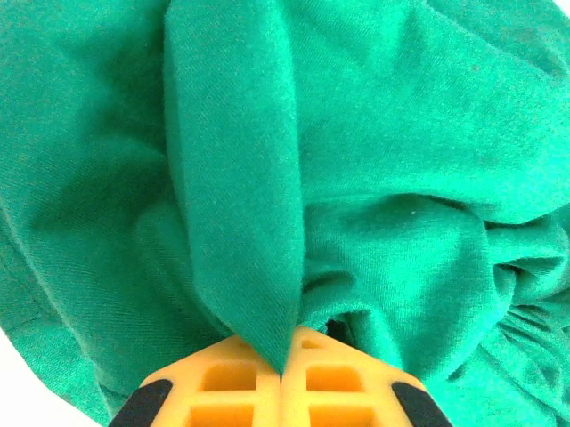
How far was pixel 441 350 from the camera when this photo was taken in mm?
103

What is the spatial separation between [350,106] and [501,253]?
7.2cm

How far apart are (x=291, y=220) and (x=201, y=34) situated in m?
0.048

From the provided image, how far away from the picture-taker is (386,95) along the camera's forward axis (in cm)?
9.9

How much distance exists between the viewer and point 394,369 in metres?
0.068

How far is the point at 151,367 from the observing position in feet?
0.293

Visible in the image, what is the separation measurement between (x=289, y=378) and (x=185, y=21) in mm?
80

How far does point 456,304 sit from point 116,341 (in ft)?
0.315

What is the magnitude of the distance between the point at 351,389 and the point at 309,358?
0.033ft

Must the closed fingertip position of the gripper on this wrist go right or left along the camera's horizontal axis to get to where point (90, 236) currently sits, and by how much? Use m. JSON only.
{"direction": "left", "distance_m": 0.050}

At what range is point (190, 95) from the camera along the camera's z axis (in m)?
0.080

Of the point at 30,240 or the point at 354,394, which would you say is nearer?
the point at 354,394

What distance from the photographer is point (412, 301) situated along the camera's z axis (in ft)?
0.352

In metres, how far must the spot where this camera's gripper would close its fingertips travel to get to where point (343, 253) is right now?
0.030

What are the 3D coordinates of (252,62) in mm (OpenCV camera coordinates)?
(-6, -35, 79)

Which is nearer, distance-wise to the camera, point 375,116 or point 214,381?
point 214,381

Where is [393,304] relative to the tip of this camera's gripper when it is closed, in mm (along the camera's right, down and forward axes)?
(33, -8, 11)

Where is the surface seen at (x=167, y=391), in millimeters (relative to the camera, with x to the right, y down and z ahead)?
(-19, 31, 61)

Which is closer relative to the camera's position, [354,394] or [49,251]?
[354,394]

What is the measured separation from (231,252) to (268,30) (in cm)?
5.1

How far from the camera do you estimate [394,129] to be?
0.328ft

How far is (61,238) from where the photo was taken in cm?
8.9

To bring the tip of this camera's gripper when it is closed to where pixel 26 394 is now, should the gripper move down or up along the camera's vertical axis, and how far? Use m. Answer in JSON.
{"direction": "down", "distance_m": 0.025}

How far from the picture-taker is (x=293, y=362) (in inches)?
2.79

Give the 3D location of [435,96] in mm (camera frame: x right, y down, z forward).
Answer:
(45, -34, 99)
